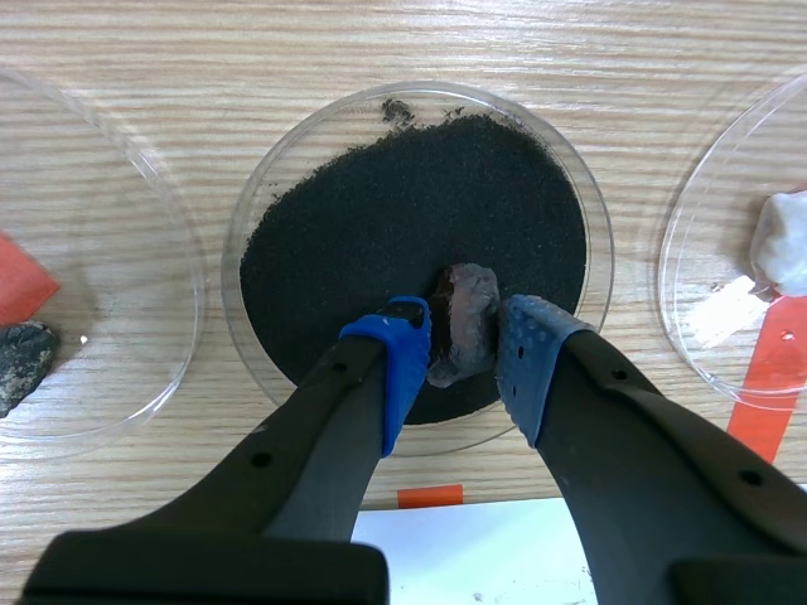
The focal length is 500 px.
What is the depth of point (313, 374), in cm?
10.5
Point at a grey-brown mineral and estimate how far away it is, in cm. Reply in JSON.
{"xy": [465, 323], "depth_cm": 13.9}
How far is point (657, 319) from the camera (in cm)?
13.4
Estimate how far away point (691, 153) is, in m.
0.12
